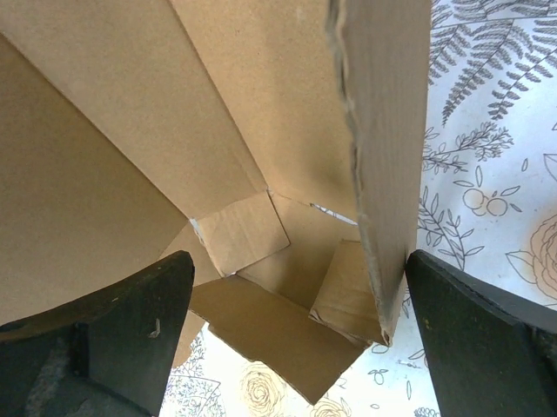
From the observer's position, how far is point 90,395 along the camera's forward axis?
3.17 inches

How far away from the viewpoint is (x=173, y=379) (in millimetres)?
245

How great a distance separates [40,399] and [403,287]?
0.132 metres

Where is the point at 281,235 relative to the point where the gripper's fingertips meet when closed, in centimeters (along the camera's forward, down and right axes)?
(4.1, -0.6, -0.7)

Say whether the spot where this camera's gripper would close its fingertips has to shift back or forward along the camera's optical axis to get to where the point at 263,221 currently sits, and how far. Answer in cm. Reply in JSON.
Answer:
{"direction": "forward", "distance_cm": 4.2}

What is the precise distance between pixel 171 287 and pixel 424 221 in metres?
0.119

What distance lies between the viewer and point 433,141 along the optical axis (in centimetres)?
18.1

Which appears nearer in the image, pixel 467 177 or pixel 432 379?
pixel 432 379

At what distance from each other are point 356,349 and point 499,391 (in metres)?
0.081

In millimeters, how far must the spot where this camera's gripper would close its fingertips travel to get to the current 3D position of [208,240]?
61

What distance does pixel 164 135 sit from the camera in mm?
157

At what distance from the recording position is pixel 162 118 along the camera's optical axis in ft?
0.497

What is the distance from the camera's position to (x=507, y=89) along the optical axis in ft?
0.547

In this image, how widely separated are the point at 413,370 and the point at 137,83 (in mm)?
169

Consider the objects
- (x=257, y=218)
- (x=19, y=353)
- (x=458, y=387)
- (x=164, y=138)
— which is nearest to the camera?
(x=19, y=353)

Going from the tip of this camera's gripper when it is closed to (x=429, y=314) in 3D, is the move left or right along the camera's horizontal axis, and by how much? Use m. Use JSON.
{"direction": "right", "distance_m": 0.041}

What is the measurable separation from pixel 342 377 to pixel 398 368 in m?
0.029

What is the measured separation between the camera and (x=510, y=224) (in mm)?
159

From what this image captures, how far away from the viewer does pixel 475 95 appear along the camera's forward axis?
174 mm

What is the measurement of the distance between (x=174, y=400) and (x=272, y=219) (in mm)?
143

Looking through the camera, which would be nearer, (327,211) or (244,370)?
(327,211)

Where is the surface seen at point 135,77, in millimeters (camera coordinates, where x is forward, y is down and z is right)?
(137, -47, -51)

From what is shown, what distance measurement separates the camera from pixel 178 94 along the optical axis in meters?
0.146

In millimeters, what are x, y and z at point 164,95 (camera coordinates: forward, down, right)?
(145, -43, -43)

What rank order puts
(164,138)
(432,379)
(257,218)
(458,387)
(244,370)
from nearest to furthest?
(458,387) → (432,379) → (164,138) → (257,218) → (244,370)

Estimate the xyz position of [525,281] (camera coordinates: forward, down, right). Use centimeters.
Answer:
(15.3, 3.1, 10.5)

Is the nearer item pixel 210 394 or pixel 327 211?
pixel 327 211
